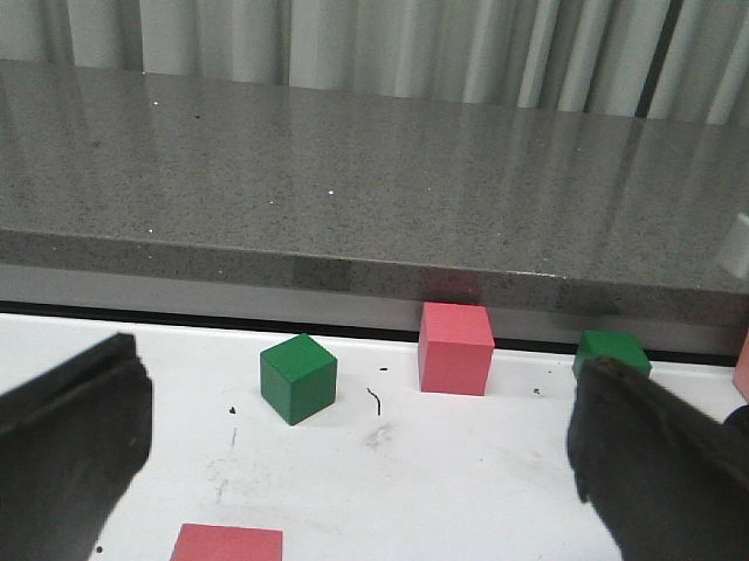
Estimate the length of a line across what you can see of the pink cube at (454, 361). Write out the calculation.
Physical span ≈ 8.2 cm
Edges: (452, 393), (459, 305)
Apparent span = √((459 − 452)² + (393 − 305)²) = 88 px
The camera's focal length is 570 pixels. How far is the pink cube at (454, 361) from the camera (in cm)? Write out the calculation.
Distance from the camera = focal length × physical span ÷ apparent span = 570 × 8.2 ÷ 88 = 53.1 cm
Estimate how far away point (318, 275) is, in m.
0.555
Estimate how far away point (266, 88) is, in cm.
105.0
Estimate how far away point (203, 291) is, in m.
0.571
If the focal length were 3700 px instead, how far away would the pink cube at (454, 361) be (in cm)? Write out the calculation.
Distance from the camera = focal length × physical span ÷ apparent span = 3700 × 8.2 ÷ 88 = 344.8 cm
